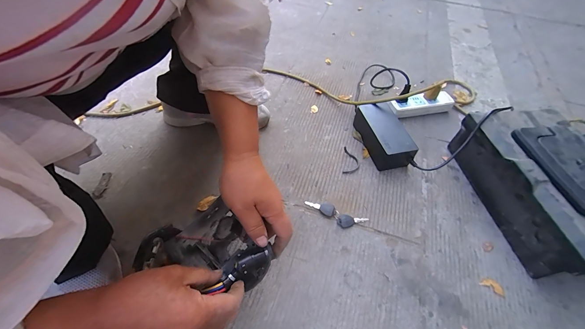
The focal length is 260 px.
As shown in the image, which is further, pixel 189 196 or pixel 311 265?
pixel 189 196

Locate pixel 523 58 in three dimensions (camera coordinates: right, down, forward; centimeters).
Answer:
(84.4, -38.9, 95.0)

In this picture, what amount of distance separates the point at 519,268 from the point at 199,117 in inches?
27.85

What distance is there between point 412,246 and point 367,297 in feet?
0.435

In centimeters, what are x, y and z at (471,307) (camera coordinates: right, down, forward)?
(29.2, 23.4, 42.4)

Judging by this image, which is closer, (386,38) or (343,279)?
(343,279)

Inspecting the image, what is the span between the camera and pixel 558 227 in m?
0.407

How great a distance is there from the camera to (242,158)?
301 mm

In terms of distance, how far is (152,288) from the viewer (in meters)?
0.238

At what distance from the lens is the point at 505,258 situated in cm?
48.3

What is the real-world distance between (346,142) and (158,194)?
0.420 metres

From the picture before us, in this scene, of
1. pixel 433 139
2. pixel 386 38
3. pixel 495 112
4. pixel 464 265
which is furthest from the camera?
pixel 386 38

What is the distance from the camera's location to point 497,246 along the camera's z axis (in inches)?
19.52

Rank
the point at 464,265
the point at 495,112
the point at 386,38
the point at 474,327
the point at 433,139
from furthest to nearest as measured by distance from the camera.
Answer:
the point at 386,38 > the point at 433,139 > the point at 495,112 > the point at 464,265 > the point at 474,327

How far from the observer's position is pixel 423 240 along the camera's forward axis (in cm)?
48.7

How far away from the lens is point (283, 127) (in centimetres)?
63.3

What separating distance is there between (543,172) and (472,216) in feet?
0.457

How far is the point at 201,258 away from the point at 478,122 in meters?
0.588

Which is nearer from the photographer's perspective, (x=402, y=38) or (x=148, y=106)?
(x=148, y=106)

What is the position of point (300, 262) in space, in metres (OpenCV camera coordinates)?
(0.014, 0.168, 0.443)

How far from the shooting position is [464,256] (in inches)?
18.61

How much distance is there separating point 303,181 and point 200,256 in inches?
10.25

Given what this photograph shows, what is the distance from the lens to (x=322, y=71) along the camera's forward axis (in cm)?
79.1
